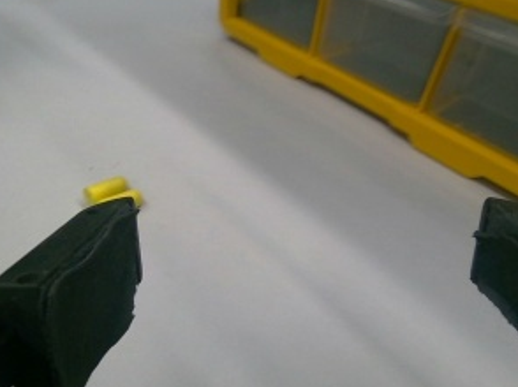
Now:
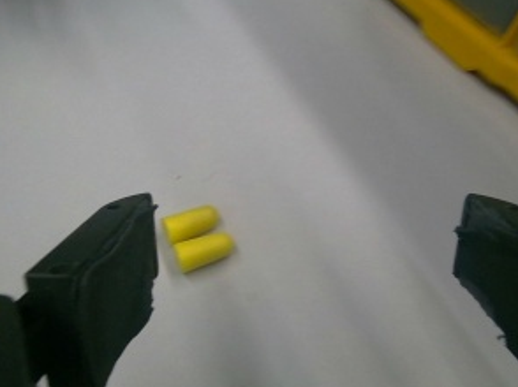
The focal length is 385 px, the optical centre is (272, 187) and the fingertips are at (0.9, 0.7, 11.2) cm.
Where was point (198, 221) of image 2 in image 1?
[113, 184]
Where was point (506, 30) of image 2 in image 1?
[309, 46]
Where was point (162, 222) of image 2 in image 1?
[85, 190]
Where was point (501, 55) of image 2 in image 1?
[312, 62]
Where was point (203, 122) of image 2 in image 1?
[102, 132]
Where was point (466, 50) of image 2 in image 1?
[290, 63]
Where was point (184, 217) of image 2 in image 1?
[101, 183]
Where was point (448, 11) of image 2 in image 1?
[272, 40]
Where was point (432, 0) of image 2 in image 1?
[261, 35]
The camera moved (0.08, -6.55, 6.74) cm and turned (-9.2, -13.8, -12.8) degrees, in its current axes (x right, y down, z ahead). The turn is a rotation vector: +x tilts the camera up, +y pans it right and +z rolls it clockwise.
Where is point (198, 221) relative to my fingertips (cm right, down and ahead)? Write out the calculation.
Match in image 1: (113, 184)
Lens distortion: small
With the camera's turn undone = (113, 184) rotated by (9.2, 13.8, 12.8) degrees = (222, 100)
Parallax in y = 100 - 221 = -121 px
Pixels from centre = 100 - 187 = -87 px
Depth = (focal length × move down - pixels from centre × move ahead) / parallax = (385 × (-6.55) - (-87) × 6.74) / (-121) = (-2521.75 - (-586.38)) / (-121) = -1935.37 / (-121) = 16.0 cm
Right of the camera = (x - centre x) × depth / focal length = (198 - 272) × 16.0 / 385 = -3.1 cm
Down from the camera = (y - centre y) × depth / focal length = (221 - 187) × 16.0 / 385 = 1.4 cm
Offset = (right, down, depth) - fingertips = (-3.1, 1.4, 16.0) - (0.9, 0.7, 11.2) = (-4.0, 0.7, 4.8) cm
Would closing now pinch that exact spot? no
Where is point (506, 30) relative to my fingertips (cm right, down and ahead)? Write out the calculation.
Match in image 1: (309, 46)
Lens distortion: small
With the camera's turn undone = (309, 46) rotated by (9.2, 13.8, 12.8) degrees = (457, -17)
Parallax in x = 457 - 506 = -49 px
Pixels from centre = 457 - 272 = 185 px
Depth = (focal length × move right - pixels from centre × move ahead) / parallax = (385 × 0.08 - 185 × 6.74) / (-49) = (30.8 - 1246.9) / (-49) = -1216.1 / (-49) = 24.8 cm
Right of the camera ≈ 15.2 cm
Down from the camera ≈ -10.3 cm
Offset = (right, down, depth) - fingertips = (15.2, -10.3, 24.8) - (0.9, 0.7, 11.2) = (14.3, -11.0, 13.6) cm
Would closing now pinch that exact spot? no
